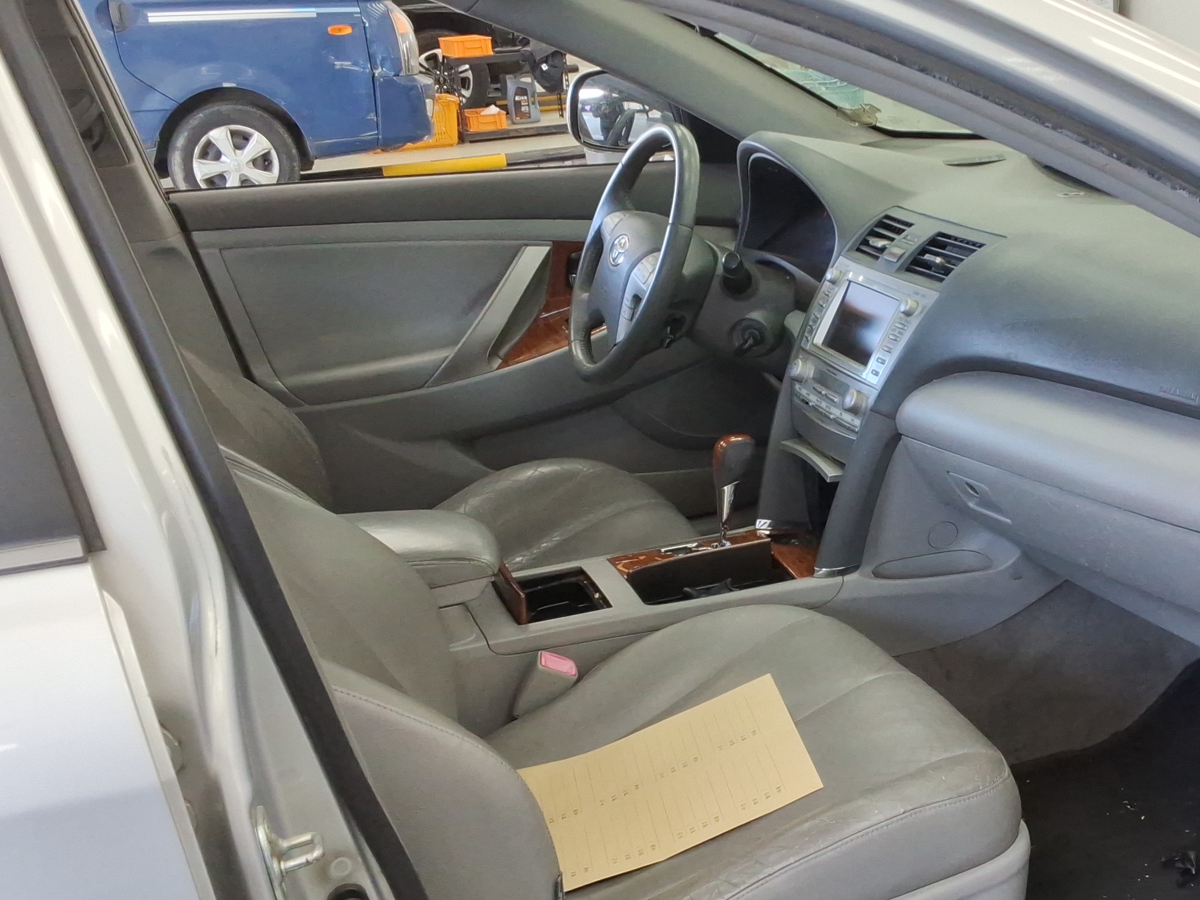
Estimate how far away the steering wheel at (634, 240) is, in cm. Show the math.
Edge pixels: (685, 126), (593, 383)
True span ≈ 38.4 cm
Apparent span = √((685 - 593)² + (383 - 126)²) = 273 px
Focal length ≈ 1630 px
Distance from the camera = focal length · true span / apparent span = 1630 · 38.4 / 273 = 229.3 cm
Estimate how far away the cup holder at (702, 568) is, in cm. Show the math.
Edge pixels: (628, 583), (777, 558)
True span ≈ 18.7 cm
Apparent span = √((777 - 628)² + (583 - 558)²) = 151 px
Distance from the camera = focal length · true span / apparent span = 1630 · 18.7 / 151 = 201.9 cm
